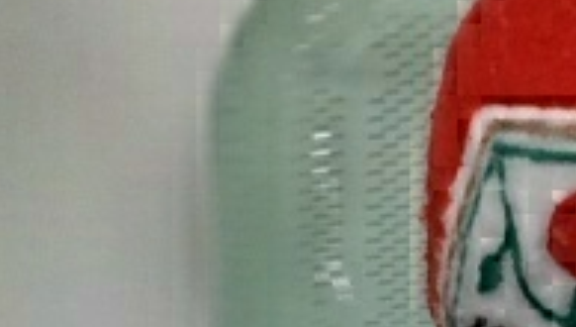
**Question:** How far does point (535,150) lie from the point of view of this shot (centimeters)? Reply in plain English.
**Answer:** The estimated depth of point (535,150) from the camera is 13.0 cm.

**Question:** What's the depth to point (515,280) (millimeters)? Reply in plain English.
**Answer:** Point (515,280) has a depth from the camera of 131 mm.

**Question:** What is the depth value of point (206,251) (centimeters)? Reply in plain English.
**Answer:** Point (206,251) lies at roughly 39.0 cm from the camera.

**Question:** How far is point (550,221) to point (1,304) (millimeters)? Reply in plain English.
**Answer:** The straight-line distance between point (550,221) and point (1,304) is 320 mm.

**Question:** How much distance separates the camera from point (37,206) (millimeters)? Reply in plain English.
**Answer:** The z-distance from the camera to point (37,206) is 400 mm.

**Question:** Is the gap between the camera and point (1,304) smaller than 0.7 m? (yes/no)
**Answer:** Yes

